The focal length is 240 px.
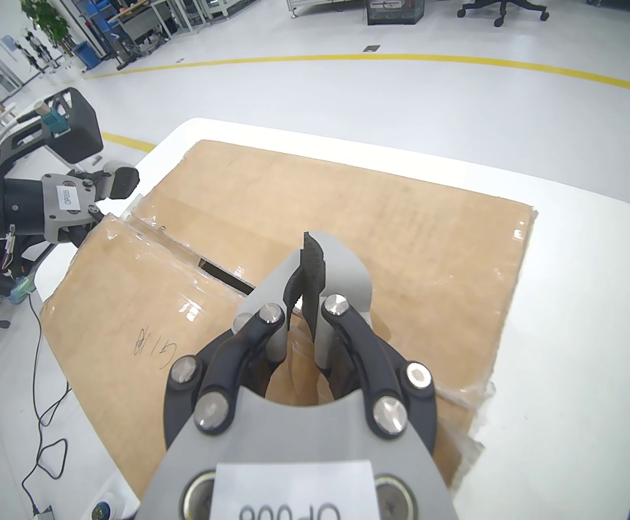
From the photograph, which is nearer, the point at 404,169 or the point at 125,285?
the point at 125,285

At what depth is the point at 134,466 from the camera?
0.117 m

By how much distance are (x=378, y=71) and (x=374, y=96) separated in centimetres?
32.3

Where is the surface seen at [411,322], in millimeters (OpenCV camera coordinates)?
(50, 35, 113)

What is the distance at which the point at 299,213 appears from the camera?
0.171 m

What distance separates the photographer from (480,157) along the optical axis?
42.84 inches

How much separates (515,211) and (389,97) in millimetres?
1708

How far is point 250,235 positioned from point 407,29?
8.886 ft

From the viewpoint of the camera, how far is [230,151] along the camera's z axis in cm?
23.8

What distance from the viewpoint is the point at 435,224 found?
0.138 m

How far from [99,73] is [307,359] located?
6.318m

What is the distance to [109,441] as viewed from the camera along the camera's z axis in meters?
0.128

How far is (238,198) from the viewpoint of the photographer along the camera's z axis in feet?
0.649

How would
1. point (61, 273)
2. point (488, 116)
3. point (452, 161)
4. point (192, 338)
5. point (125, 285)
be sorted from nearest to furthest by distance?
point (192, 338)
point (125, 285)
point (452, 161)
point (61, 273)
point (488, 116)

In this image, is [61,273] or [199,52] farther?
[199,52]

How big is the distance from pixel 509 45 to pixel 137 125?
3.253m

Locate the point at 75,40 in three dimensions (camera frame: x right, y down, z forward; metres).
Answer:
(-4.234, -3.840, 3.761)

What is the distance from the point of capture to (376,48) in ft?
6.028

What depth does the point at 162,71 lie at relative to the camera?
116.53 inches

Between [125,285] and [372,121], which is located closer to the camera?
[125,285]

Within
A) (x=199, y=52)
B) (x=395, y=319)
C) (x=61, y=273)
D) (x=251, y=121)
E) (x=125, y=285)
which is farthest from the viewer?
(x=199, y=52)

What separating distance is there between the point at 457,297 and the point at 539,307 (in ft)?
0.709

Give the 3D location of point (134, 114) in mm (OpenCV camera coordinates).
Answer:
(-1888, -1481, 2468)
